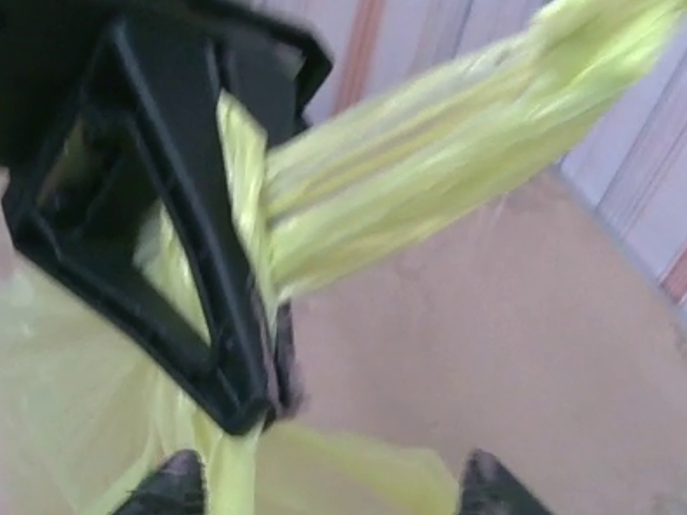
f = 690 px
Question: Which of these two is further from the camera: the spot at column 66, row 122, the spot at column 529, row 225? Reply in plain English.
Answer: Between the spot at column 529, row 225 and the spot at column 66, row 122, the one that lies farther from the camera is the spot at column 529, row 225.

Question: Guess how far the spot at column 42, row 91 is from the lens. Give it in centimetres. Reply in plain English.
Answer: The camera sees the spot at column 42, row 91 at a depth of 14.2 cm.

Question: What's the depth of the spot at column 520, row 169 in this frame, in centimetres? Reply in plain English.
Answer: The spot at column 520, row 169 is at a depth of 11.2 cm.

